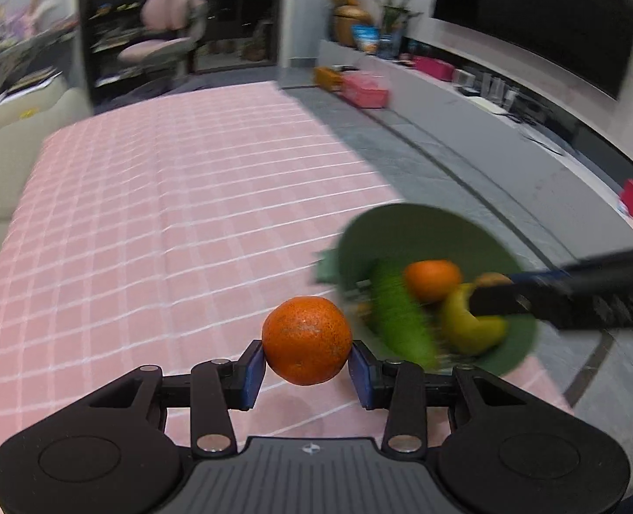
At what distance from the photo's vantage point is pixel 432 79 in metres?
1.594

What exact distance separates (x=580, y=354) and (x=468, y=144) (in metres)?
1.132

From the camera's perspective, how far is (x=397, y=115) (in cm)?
184.1

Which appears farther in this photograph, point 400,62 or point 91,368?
point 400,62

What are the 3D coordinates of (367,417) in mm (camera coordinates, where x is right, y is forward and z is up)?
(43, 245, -133)

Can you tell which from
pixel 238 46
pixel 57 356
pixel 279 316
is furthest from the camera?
pixel 238 46

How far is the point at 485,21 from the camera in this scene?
116.2 centimetres

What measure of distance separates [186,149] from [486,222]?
1.096 meters

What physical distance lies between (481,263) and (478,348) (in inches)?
3.94

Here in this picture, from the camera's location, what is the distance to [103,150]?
1.730ft

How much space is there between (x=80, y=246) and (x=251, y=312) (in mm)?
259

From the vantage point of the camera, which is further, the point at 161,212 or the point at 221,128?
the point at 221,128

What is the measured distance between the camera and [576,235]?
3.460 ft

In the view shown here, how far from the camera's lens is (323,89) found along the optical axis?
6.852 ft

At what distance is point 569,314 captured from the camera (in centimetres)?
9.2

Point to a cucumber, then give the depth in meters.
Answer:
[400, 320], 0.238 meters

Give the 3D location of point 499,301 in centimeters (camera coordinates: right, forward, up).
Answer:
(8.8, 13.8, -2.1)

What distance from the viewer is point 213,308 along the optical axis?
30.6 centimetres
